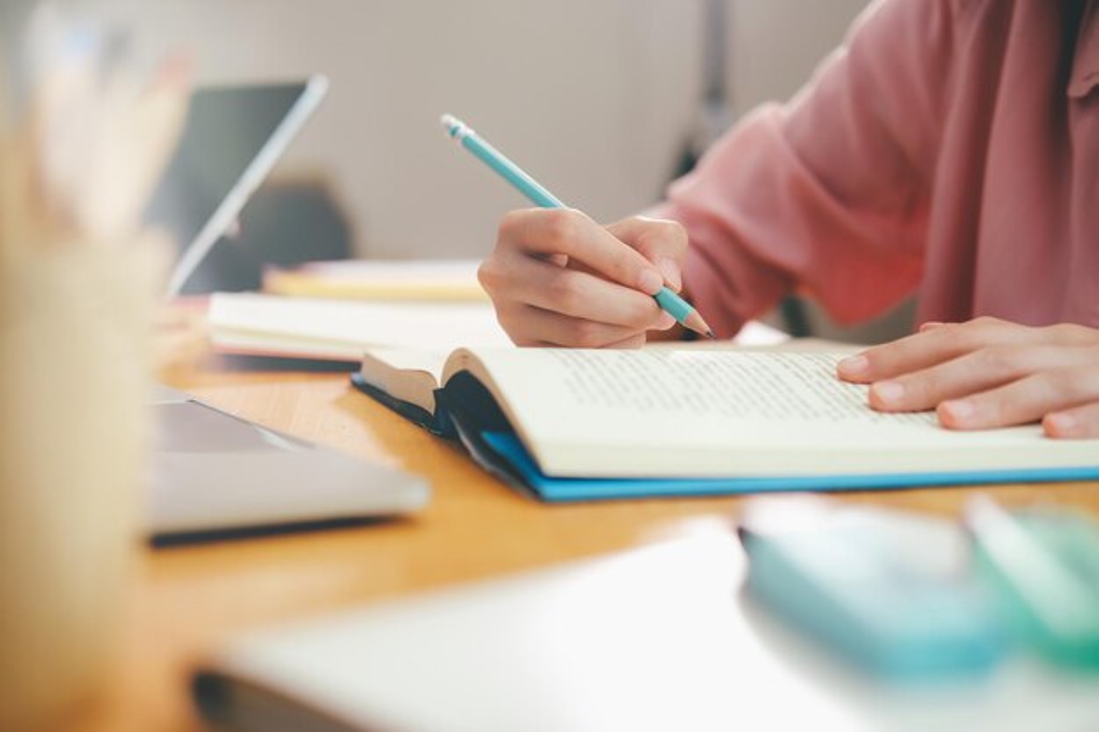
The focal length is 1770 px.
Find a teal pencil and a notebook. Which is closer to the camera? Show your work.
Teal pencil: at (555, 202), depth ≈ 75.6 cm
Notebook: at (344, 325), depth ≈ 87.0 cm
Depths: 75.6 < 87.0
Answer: teal pencil
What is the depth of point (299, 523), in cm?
51.9
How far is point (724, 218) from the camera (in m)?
1.03
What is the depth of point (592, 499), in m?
0.56
